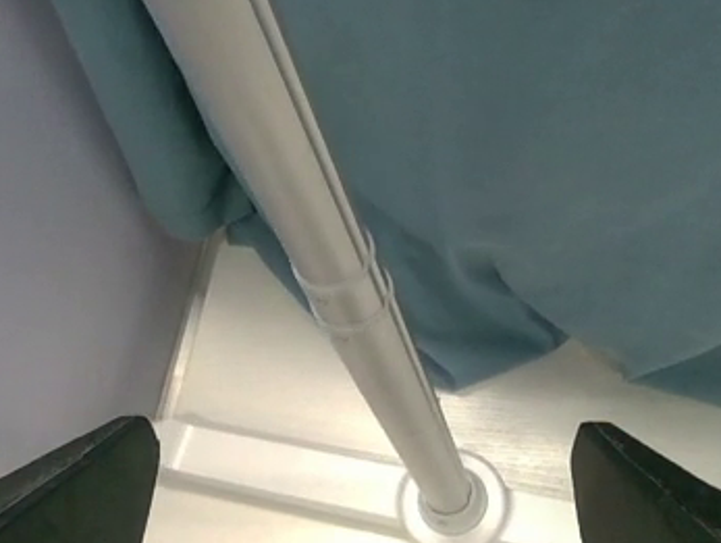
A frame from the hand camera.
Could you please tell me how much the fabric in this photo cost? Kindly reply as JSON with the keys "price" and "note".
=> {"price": null, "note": "The cost of the fabric can't be told from the photo."}
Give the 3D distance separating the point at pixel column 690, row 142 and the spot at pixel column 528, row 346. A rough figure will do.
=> Roughly 8 inches.
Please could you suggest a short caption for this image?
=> Pole in front of draped cloth
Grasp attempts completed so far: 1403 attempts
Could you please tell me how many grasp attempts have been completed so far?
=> So far, 1403 grasp attempts have been completed.
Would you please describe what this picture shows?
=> A pale pole with a thin cable tied along it runs down to a round base on a light surface, with draped fabric behind it and two dark gripper fingers at the lower edges.
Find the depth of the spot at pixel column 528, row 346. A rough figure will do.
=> That's 18 inches.
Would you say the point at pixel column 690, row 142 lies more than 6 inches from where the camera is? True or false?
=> true
